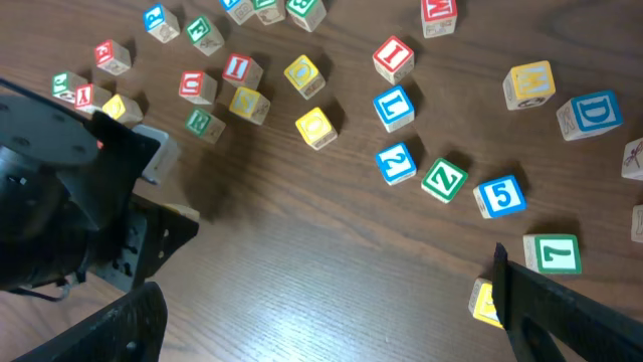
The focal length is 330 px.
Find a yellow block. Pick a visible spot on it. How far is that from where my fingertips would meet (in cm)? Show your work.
Where the fingertips would meet: at (317, 299), depth ~ 9.5 cm
Yellow block: at (299, 71), depth ~ 34.6 cm
Forward = object depth - fingertip depth = 34.6 - 9.5 = 25.1 cm
Right of the fingertips ~ -1.9 cm
Down from the fingertips ~ -14.9 cm
Straight-line distance = sqrt(forward**2 + right**2 + down**2) = sqrt(25.1**2 + (-1.9)**2 + (-14.9)**2) = 29.3 cm
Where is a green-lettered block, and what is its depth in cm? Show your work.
Pixel: (553, 254)
Opposite edges: (552, 234), (552, 273)
Span in the image = 273 - 234 = 39 px
Actual span ~ 3.0 cm
Distance from the camera = focal length * actual span / span in the image = 330 * 3.0 / 39 = 25.4 cm
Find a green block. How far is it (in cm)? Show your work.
Pixel: (445, 179)
Opposite edges: (434, 195), (454, 165)
Span in the image = sqrt((454 - 434)**2 + (195 - 165)**2) = 36 px
Actual span ~ 3.2 cm
Distance from the camera = focal length * actual span / span in the image = 330 * 3.2 / 36 = 29.3 cm
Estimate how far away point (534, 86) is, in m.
0.28
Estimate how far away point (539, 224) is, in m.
0.29
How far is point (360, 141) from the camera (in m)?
0.35
